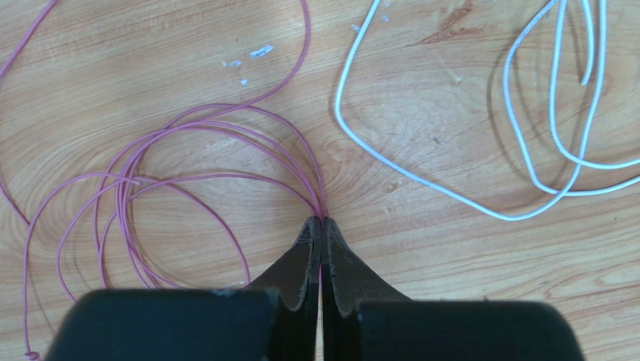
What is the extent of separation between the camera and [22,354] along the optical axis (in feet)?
0.55

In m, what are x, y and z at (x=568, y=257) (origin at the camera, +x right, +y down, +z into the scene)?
(0.116, 0.036, 0.158)

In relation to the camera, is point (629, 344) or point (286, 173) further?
point (629, 344)

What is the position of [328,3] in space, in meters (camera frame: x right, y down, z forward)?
(0.003, -0.067, 0.131)

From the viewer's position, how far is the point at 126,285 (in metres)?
0.16

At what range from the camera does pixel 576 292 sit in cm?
16.3

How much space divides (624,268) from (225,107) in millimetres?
196

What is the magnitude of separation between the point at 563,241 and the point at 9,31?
0.806ft

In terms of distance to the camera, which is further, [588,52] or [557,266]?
[557,266]

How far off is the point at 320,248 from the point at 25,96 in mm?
132

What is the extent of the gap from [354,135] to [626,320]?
0.17 metres

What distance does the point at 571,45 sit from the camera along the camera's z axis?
13.6 cm

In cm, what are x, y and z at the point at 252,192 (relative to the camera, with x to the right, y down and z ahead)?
(-2.9, 0.5, 14.9)

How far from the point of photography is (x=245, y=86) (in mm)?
138

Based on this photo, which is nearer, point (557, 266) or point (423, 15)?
point (423, 15)

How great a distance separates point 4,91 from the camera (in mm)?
137

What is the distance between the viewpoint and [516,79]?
5.47 inches

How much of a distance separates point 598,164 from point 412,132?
77 mm

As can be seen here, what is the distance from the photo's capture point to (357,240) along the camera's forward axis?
15.5 centimetres

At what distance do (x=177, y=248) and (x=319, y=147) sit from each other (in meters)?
0.08

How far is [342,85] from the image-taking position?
5.37 inches
